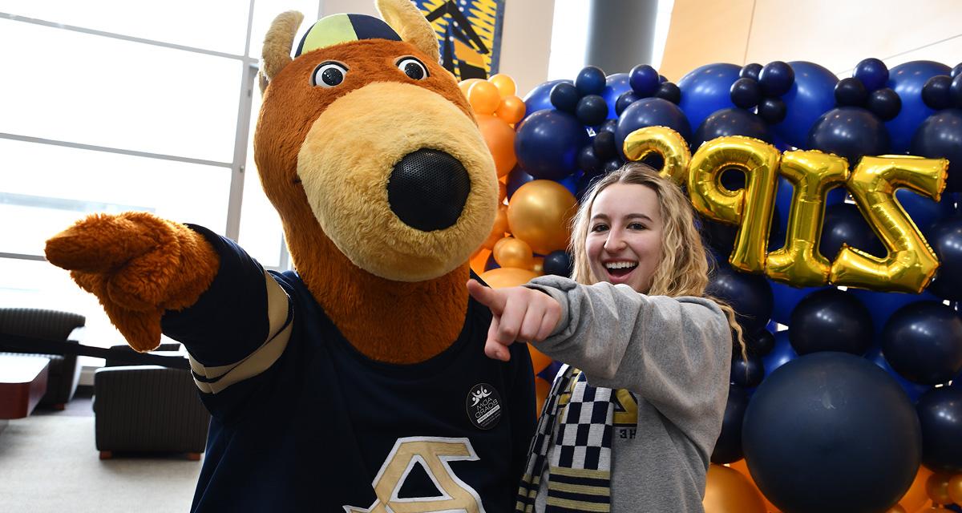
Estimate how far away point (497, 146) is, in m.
2.871
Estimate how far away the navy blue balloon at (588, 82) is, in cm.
274.4
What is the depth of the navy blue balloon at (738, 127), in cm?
229.5
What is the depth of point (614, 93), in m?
2.768
